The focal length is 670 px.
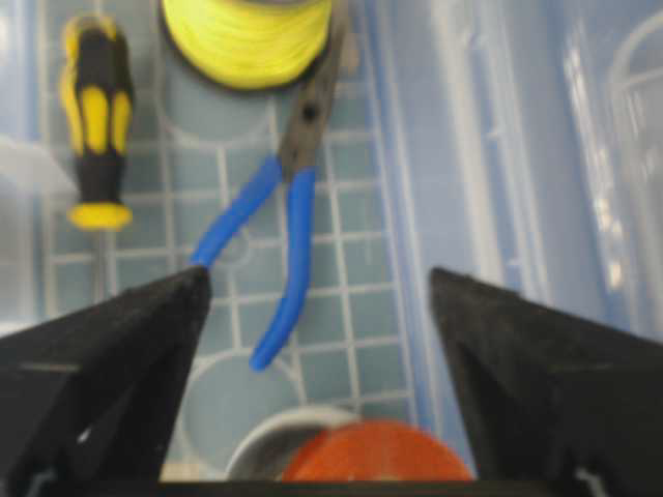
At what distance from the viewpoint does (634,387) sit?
0.274 feet

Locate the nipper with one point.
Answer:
(299, 223)

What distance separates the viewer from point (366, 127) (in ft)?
1.115

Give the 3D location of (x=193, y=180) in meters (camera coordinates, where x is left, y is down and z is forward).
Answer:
(0.064, -0.037, 0.322)

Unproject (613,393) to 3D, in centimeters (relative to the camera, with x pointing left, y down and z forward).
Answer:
(-3.5, 1.7, 8.2)

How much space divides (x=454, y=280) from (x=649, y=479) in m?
0.064

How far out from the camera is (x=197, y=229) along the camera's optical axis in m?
0.318

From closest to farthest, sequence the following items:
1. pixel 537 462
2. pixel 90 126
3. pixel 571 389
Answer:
pixel 571 389
pixel 537 462
pixel 90 126

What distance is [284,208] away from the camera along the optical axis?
1.081 ft

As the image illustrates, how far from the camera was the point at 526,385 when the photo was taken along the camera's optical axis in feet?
0.326

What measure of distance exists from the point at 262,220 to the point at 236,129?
46mm

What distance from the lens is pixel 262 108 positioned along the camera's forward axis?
1.086 feet

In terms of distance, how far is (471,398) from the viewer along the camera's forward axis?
12.8cm

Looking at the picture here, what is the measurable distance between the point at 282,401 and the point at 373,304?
0.207 ft

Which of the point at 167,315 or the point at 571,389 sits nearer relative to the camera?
the point at 571,389

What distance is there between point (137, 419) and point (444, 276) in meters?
0.068

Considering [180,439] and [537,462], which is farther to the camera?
[180,439]

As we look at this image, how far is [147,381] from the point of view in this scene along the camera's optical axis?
0.127 metres

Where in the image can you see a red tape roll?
(373, 456)
